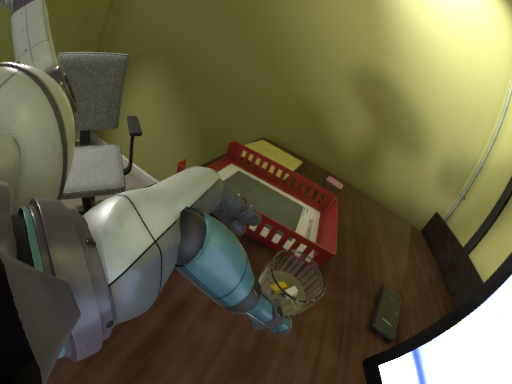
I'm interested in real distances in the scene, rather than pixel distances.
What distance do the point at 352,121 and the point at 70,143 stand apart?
946mm

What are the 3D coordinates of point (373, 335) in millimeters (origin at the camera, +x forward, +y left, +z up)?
(257, -220, -268)

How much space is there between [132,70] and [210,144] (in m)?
0.922

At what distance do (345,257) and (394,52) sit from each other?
0.893 m

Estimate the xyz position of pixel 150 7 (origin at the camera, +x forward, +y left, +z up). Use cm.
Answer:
(83.7, 75.7, 132.3)

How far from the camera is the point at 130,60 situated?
106.7cm

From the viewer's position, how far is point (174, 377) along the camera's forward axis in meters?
0.137

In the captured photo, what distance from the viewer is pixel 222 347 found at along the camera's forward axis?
0.191m

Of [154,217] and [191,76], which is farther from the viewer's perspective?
[191,76]

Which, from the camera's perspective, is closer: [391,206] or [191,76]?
[391,206]

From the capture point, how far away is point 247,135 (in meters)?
1.007

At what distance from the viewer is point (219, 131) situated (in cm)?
105.5

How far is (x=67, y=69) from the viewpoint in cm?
51.9

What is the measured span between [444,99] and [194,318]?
1181 mm

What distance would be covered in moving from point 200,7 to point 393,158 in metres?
1.335

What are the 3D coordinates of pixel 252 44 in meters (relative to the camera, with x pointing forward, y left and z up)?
(0.797, 0.017, 0.730)

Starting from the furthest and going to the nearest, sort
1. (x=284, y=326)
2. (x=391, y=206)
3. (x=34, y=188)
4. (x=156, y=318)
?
1. (x=391, y=206)
2. (x=156, y=318)
3. (x=284, y=326)
4. (x=34, y=188)

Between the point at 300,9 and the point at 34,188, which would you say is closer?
the point at 34,188

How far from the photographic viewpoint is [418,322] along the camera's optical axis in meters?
0.300

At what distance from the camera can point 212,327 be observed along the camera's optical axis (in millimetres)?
209

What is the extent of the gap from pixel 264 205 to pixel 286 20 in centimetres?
88.5

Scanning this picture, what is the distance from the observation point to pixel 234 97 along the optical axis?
0.947 m

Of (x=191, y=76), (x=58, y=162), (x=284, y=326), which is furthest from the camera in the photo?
(x=191, y=76)
